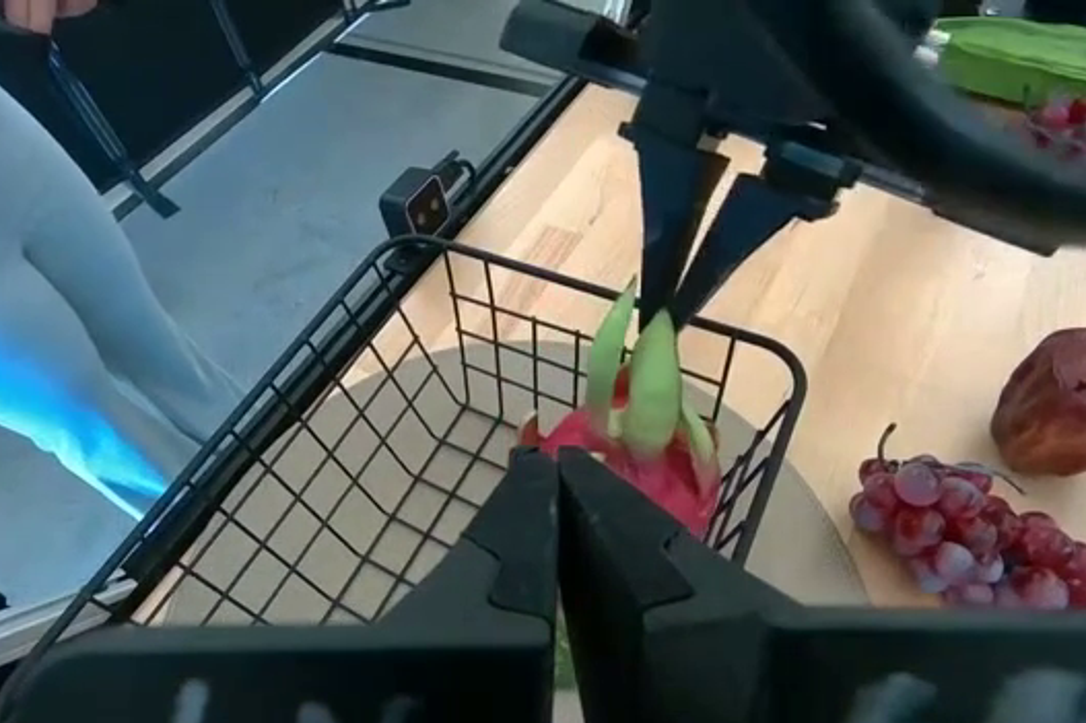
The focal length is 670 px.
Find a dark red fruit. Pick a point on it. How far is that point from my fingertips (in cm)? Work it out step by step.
Where the fingertips would meet: pixel (552, 480), depth ~ 10.9 cm
Dark red fruit: pixel (1070, 402), depth ~ 30.6 cm
Ahead = object depth - fingertip depth = 30.6 - 10.9 = 19.7 cm
Right of the fingertips ~ 26.2 cm
Down from the fingertips ~ -0.2 cm
Straight-line distance = sqrt(ahead**2 + right**2 + down**2) = sqrt(19.7**2 + 26.2**2 + (-0.2)**2) = 32.8 cm
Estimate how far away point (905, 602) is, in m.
0.326
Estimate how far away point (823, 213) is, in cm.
21.5
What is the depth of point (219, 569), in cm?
38.7
